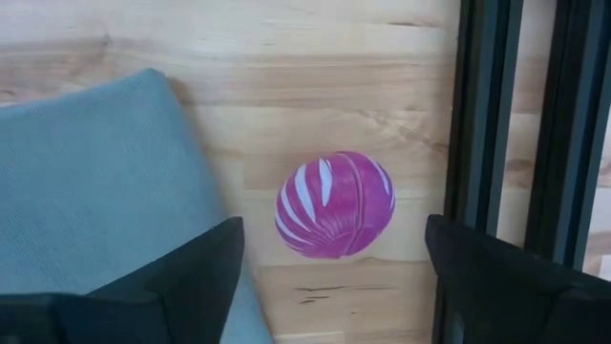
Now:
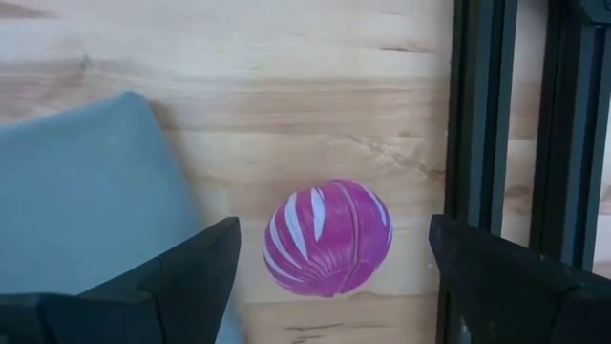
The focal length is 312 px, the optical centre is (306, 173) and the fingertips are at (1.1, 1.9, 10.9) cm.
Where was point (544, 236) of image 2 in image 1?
[543, 209]
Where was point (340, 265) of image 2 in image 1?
[345, 229]
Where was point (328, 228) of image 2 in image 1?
[335, 196]
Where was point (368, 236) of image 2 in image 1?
[372, 204]
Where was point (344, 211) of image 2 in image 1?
[350, 181]
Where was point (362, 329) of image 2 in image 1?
[367, 290]
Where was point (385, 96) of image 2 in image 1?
[392, 71]
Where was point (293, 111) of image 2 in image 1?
[303, 86]
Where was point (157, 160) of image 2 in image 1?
[177, 133]
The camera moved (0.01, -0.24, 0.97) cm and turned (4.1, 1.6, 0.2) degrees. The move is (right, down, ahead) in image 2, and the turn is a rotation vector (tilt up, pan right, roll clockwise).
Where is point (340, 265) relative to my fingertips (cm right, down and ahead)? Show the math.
Same point in image 1: (345, 229)
Lens distortion: small
With the camera's turn undone = (345, 229) rotated by (-4.1, -1.6, -0.2) degrees = (337, 252)
Shift in y = 252 - 265 = -13 px
Pixels from centre = 252 - 173 = 79 px
Depth = (focal length × move down - pixels from centre × move ahead) / shift = (312 × (-0.24) - 79 × 0.97) / (-13) = (-74.88 - 76.63) / (-13) = -151.51 / (-13) = 11.7 cm
Right of the camera = (x - centre x) × depth / focal length = (340 - 306) × 11.7 / 312 = 1.3 cm
Down from the camera = (y - centre y) × depth / focal length = (265 - 173) × 11.7 / 312 = 3.4 cm
Offset = (right, down, depth) - fingertips = (1.3, 3.4, 11.7) - (1.1, 1.9, 10.9) = (0.2, 1.5, 0.8) cm
If I closed now, would that point be between the fingertips? maybe
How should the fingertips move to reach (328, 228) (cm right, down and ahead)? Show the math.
Same point in image 1: (335, 196)
Lens distortion: small
With the camera's turn undone = (335, 196) rotated by (-4.1, -1.6, -0.2) degrees = (327, 218)
Shift in y = 218 - 228 = -10 px
Pixels from centre = 218 - 173 = 45 px
Depth = (focal length × move down - pixels from centre × move ahead) / shift = (312 × (-0.24) - 45 × 0.97) / (-10) = (-74.88 - 43.65) / (-10) = -118.53 / (-10) = 11.9 cm
Right of the camera = (x - centre x) × depth / focal length = (328 - 306) × 11.9 / 312 = 0.8 cm
Down from the camera = (y - centre y) × depth / focal length = (228 - 173) × 11.9 / 312 = 2.1 cm
Offset = (right, down, depth) - fingertips = (0.8, 2.1, 11.9) - (1.1, 1.9, 10.9) = (-0.3, 0.2, 1.0) cm
If I closed now, would that point be between the fingertips? maybe
